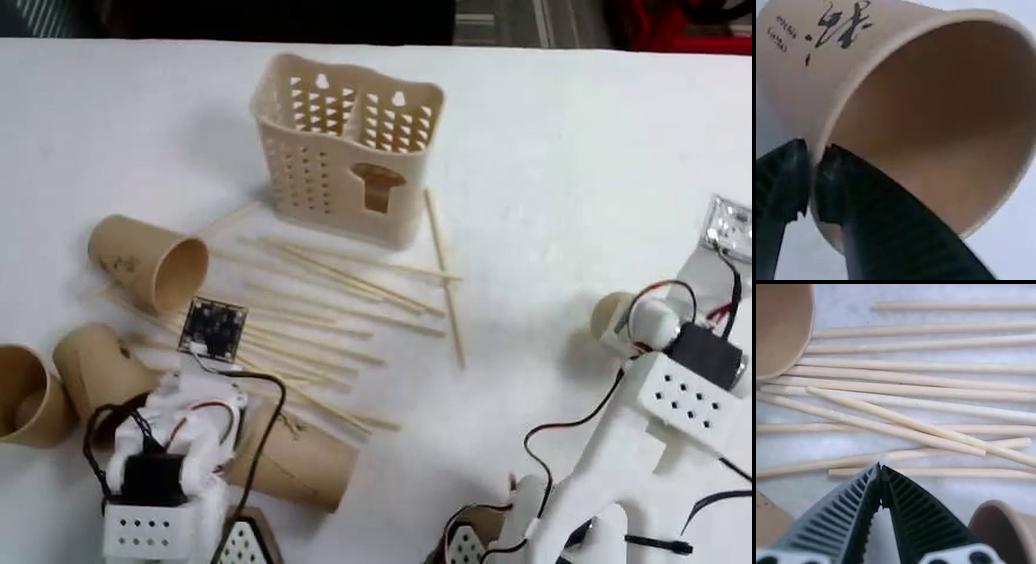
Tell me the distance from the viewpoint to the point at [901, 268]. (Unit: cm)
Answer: 9.5
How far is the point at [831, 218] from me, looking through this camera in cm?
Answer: 12.6
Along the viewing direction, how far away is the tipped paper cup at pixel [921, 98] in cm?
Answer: 19.3
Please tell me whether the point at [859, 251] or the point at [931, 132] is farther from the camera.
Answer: point at [931, 132]
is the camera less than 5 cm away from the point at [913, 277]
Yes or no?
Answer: No.
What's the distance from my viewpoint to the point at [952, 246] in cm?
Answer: 10.0
